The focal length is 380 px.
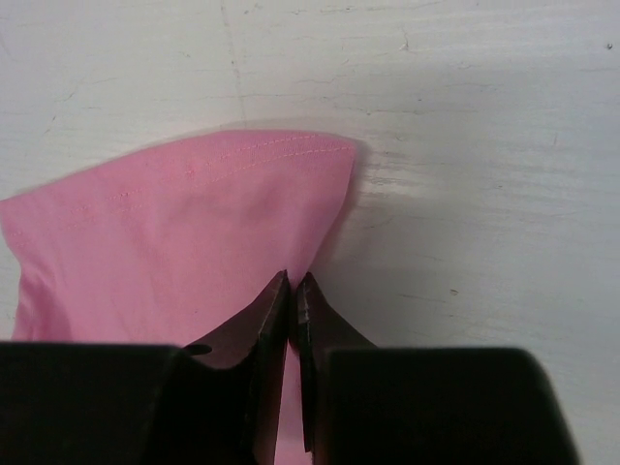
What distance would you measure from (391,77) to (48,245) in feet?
0.564

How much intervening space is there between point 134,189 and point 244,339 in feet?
0.353

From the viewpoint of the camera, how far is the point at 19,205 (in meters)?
0.182

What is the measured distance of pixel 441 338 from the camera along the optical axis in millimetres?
135

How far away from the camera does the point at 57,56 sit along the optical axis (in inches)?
6.35

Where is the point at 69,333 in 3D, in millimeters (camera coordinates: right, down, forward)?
(-120, 47, 187)

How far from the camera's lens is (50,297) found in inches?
7.31

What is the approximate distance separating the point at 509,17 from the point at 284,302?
107 millimetres

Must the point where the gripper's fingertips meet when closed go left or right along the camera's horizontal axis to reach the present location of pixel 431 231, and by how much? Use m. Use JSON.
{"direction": "right", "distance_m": 0.047}

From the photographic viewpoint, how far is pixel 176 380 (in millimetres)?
32

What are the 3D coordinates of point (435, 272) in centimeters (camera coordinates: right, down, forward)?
(4.3, 1.2, 13.1)

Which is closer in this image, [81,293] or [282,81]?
[282,81]

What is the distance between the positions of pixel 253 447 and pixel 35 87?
0.609 feet

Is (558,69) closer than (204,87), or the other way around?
(558,69)

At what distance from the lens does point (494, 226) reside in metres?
0.122

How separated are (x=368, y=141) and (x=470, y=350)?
0.105 metres

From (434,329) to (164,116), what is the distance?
132mm

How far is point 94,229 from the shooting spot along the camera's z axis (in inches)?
6.72

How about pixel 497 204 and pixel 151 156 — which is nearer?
pixel 497 204

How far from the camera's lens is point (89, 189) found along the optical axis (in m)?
0.167

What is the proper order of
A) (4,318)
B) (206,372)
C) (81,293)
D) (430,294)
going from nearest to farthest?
(206,372) < (430,294) < (81,293) < (4,318)

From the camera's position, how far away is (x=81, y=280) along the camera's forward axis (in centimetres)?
17.8

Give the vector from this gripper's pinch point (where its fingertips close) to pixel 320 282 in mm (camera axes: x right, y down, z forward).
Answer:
(10, 0, -5)

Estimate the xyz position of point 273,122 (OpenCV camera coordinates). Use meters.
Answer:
(-0.013, -0.042, 0.138)

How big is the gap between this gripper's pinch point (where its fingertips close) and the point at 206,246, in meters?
0.038

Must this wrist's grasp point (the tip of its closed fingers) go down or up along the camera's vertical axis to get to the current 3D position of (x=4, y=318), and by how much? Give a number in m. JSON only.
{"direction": "down", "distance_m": 0.027}

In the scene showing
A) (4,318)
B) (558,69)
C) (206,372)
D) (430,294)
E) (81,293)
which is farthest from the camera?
(4,318)
